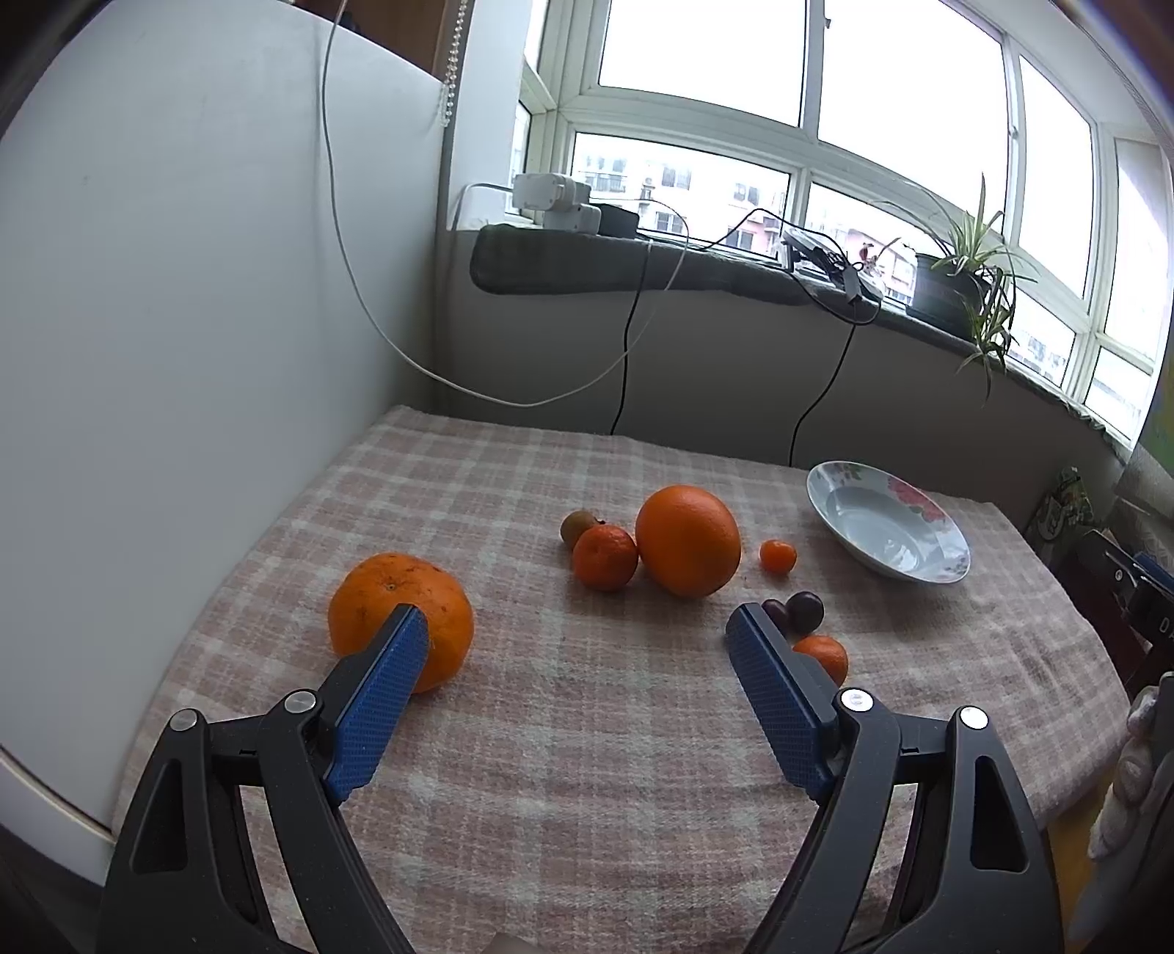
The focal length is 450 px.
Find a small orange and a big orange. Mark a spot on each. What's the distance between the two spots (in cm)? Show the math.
Small orange: at (605, 558), depth ≈ 26.8 cm
Big orange: at (687, 534), depth ≈ 25.4 cm
Offset in the image plane ≈ 4.9 cm
Depth offset = 26.8 - 25.4 = 1.4 cm
Distance = √(offset in the image plane² + depth offset²) = √(4.9² + 1.4²) = 5.1 cm
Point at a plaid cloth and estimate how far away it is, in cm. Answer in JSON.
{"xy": [588, 793], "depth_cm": 16.6}
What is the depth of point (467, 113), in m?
0.422
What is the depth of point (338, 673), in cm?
7.8
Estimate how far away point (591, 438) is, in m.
0.447
